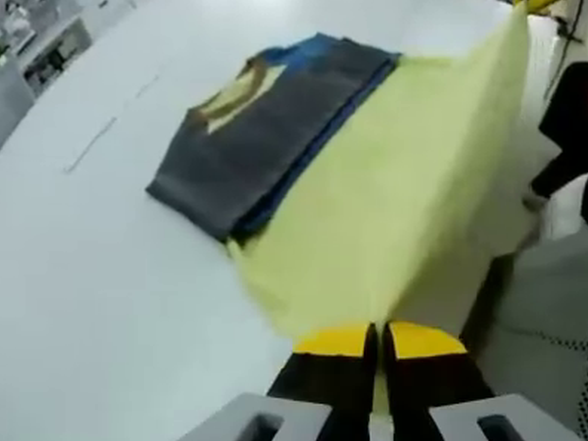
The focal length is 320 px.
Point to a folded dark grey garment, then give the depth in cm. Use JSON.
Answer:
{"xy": [268, 131], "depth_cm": 34.0}

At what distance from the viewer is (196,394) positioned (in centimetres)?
23.2

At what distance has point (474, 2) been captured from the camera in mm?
412

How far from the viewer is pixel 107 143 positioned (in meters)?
0.430

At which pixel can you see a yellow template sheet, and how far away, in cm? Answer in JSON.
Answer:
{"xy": [400, 159], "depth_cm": 26.0}

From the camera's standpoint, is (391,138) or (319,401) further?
(391,138)

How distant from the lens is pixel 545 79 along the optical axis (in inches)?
11.38

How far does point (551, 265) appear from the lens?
16.4 centimetres

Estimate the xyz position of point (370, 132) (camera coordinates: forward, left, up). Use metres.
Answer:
(0.309, -0.077, 0.090)

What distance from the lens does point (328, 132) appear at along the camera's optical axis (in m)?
0.321

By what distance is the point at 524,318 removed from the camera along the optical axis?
0.169m

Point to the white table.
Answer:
(67, 270)

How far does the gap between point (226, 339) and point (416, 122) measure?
0.275 meters

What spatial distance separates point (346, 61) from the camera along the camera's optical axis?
1.216 ft

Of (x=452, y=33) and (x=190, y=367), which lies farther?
(x=452, y=33)

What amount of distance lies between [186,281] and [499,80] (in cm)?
30.9

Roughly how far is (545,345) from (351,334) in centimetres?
14.5

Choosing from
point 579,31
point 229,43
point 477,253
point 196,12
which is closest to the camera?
point 477,253

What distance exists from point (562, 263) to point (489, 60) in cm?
16.2

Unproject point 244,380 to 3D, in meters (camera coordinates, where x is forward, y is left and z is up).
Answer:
(0.229, 0.047, -0.127)
